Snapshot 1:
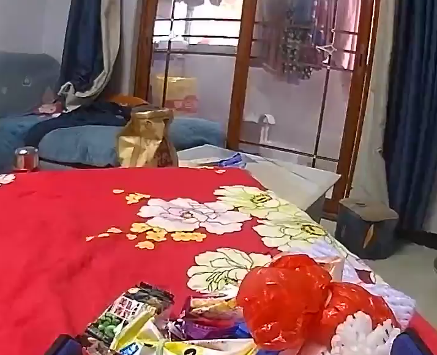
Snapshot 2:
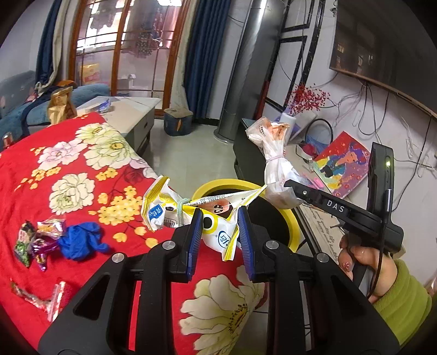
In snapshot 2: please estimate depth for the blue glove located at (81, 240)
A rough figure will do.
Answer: Approx. 0.15 m
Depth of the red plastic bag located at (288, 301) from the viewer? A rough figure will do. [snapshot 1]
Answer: Approx. 0.21 m
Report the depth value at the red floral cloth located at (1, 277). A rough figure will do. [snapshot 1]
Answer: Approx. 0.33 m
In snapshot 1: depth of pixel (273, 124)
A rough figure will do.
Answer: Approx. 2.56 m
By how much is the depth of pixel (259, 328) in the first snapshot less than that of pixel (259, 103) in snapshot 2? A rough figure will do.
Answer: 1.51 m
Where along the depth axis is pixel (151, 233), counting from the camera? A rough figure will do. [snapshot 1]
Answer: Approx. 0.47 m
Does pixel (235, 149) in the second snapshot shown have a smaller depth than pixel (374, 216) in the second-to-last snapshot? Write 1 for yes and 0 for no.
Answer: 1
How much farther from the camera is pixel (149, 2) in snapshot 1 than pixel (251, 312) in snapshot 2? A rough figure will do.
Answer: 2.48 m
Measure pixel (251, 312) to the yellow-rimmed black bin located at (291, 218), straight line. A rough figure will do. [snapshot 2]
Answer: Approx. 0.27 m
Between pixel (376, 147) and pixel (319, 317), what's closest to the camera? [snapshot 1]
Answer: Pixel (319, 317)
